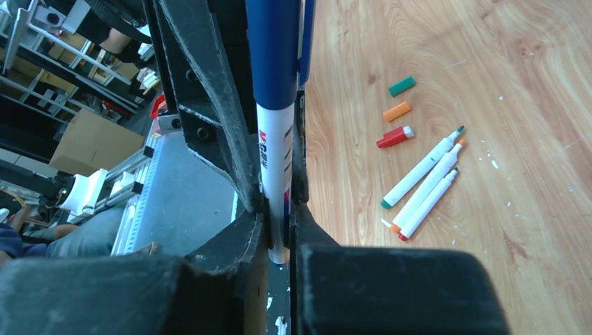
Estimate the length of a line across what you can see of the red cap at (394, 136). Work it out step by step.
Real size ≈ 4.1 cm
Endpoints: (377, 145), (411, 129)
Apparent size = sqrt((411 - 377)^2 + (145 - 129)^2) = 38 px
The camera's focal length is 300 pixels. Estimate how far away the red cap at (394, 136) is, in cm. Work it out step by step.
Distance from the camera = focal length * real size / apparent size = 300 * 4.1 / 38 = 32.4 cm
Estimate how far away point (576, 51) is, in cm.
26.2
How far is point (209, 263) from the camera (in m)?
0.070
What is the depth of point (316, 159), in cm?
41.5
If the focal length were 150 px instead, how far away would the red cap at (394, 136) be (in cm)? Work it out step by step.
Distance from the camera = focal length * real size / apparent size = 150 * 4.1 / 38 = 16.2 cm
